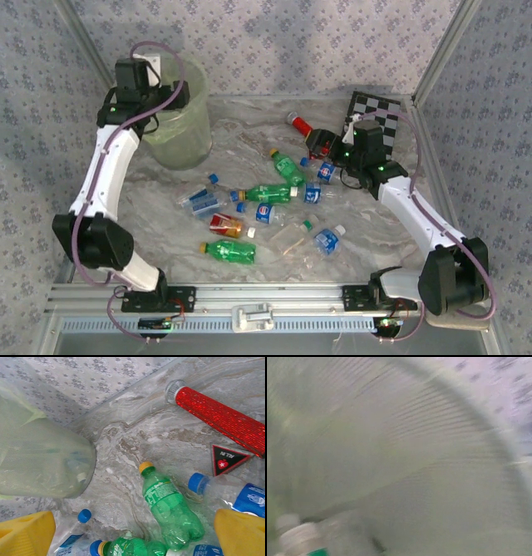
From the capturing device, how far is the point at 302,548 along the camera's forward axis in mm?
316

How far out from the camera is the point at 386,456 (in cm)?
26.2

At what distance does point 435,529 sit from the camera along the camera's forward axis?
25.3cm

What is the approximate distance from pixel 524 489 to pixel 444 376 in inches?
3.27

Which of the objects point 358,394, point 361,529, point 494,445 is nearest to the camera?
point 494,445

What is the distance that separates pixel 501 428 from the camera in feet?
0.627

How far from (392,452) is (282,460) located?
0.116 metres

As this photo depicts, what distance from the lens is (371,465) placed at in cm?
27.7

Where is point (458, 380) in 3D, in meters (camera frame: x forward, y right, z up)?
(0.209, 0.036, 0.047)

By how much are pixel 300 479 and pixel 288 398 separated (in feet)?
0.313

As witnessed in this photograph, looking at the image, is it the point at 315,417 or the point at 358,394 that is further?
the point at 315,417

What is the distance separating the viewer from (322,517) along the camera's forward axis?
36.9cm

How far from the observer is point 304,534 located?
1.049 feet

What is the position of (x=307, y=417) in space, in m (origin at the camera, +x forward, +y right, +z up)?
(0.268, -0.078, 0.032)

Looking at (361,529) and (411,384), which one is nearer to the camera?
(411,384)

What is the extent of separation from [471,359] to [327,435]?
242 millimetres

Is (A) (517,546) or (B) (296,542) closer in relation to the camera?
(A) (517,546)

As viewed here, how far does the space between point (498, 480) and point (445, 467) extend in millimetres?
43

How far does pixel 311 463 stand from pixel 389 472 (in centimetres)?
8.2

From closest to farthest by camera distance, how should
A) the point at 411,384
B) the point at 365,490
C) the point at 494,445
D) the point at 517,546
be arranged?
the point at 517,546, the point at 494,445, the point at 411,384, the point at 365,490

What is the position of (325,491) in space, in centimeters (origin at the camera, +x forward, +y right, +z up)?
(32.6, -7.6, -3.5)

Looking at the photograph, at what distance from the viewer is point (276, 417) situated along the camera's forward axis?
266 mm

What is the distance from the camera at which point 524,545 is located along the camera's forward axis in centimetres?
16.1
